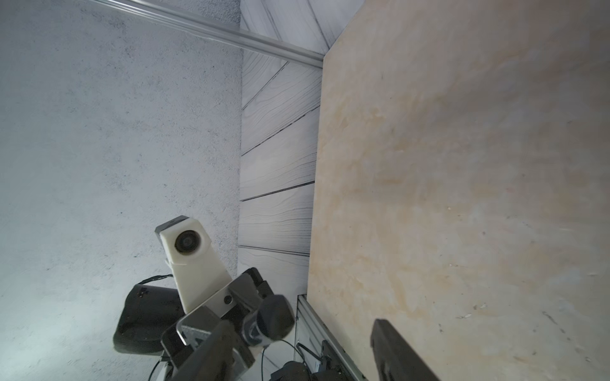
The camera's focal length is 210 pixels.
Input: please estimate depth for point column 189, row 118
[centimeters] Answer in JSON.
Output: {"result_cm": 57.0}
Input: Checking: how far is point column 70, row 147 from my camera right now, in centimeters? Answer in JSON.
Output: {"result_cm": 48.4}
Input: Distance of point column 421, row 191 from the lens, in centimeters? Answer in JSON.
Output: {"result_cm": 29.6}
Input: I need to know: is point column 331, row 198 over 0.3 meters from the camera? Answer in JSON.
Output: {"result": true}
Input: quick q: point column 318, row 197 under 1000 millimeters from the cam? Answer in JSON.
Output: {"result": true}
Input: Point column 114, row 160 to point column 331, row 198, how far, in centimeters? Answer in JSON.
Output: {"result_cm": 53.5}
